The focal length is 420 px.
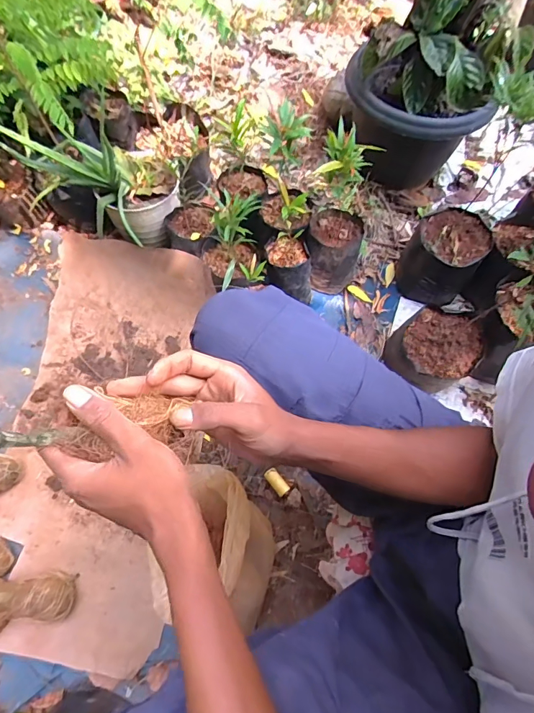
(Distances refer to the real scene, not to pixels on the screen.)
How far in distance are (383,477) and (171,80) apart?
50.89 inches

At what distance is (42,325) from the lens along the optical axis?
92.9 centimetres

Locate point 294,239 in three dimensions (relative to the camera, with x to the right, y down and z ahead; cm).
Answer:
(5.4, -23.0, 82.2)

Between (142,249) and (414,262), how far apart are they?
54.5 centimetres

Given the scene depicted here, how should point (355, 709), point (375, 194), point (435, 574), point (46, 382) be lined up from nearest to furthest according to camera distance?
1. point (355, 709)
2. point (435, 574)
3. point (46, 382)
4. point (375, 194)

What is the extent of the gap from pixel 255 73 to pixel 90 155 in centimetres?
69.8

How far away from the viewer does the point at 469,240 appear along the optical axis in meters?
0.819

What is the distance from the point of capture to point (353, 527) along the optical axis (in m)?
0.614

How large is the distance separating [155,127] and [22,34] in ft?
0.983

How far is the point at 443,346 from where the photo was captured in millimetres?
766

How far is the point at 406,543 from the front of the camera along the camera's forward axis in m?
0.473

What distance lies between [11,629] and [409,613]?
2.052 ft

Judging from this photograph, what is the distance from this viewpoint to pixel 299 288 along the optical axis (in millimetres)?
854

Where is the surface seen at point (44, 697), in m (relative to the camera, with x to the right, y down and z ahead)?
(-0.345, 0.530, 0.650)

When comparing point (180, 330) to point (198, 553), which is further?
point (180, 330)

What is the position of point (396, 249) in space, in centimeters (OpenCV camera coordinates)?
(30.5, -25.1, 98.1)

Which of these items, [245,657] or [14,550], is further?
[14,550]

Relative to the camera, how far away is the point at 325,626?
15.55 inches

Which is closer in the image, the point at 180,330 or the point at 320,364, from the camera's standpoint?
the point at 320,364

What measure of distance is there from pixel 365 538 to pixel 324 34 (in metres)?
1.434

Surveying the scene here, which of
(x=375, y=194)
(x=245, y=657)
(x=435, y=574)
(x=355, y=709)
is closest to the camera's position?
(x=245, y=657)

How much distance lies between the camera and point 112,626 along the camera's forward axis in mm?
682

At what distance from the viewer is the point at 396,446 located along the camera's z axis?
39.0cm
